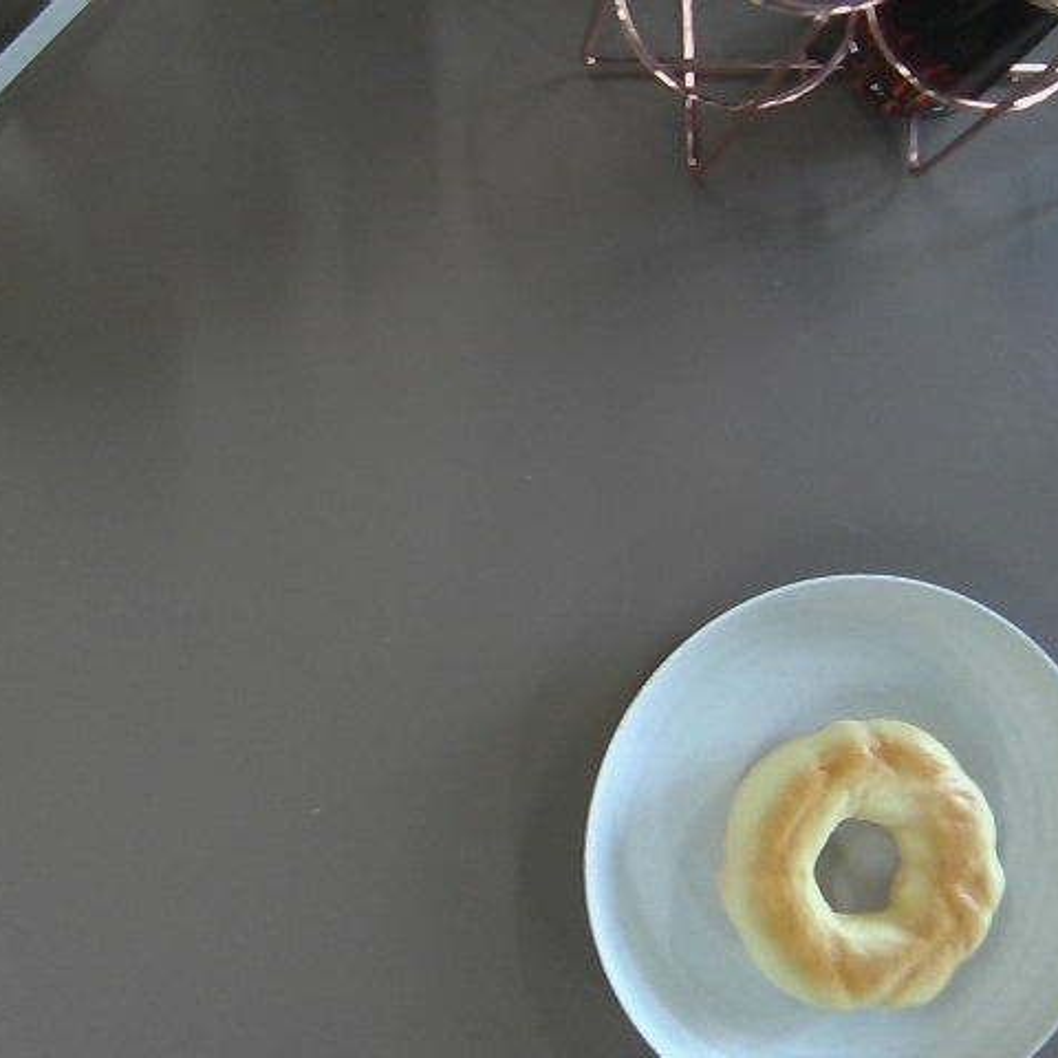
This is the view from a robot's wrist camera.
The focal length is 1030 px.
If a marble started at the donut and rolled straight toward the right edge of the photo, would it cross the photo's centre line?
no
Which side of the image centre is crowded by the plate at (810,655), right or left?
right
